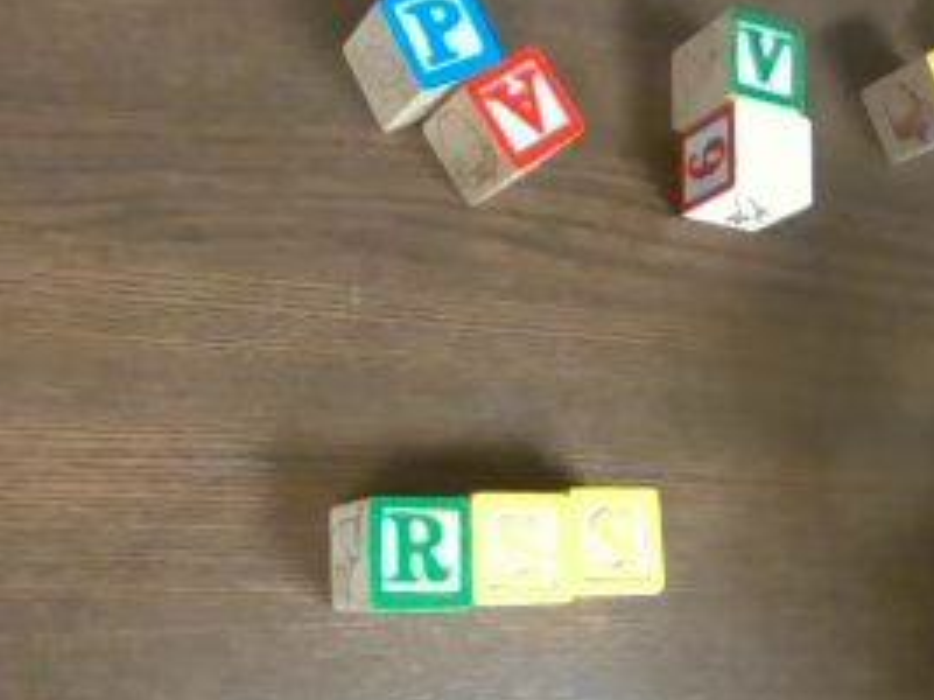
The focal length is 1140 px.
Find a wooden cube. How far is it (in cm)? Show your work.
Position in the image: (508, 120)
Endpoints: (445, 163), (562, 85)
Span in the image = sqrt((562 - 445)^2 + (163 - 85)^2) = 141 px
Actual span ≈ 4.1 cm
Distance from the camera = focal length * actual span / span in the image = 1140 * 4.1 / 141 = 33.1 cm
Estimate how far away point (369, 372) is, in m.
0.339
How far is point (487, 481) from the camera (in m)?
0.348
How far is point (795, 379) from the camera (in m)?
0.394
